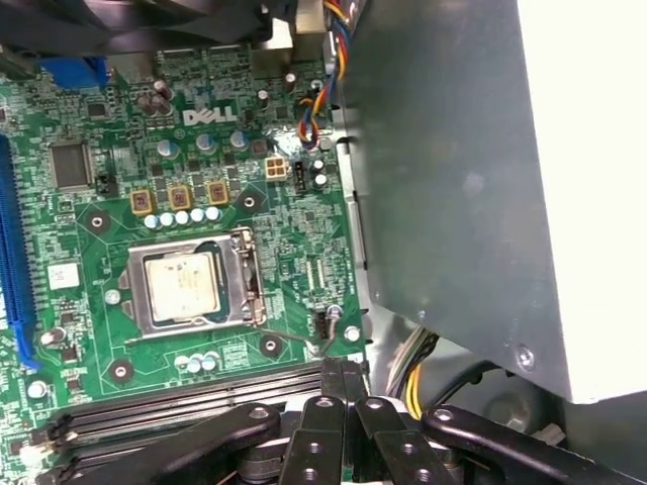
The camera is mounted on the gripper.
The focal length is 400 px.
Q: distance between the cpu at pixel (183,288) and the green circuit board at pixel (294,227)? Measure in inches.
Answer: about 2.5 in
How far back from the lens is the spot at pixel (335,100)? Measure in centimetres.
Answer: about 22.3 cm
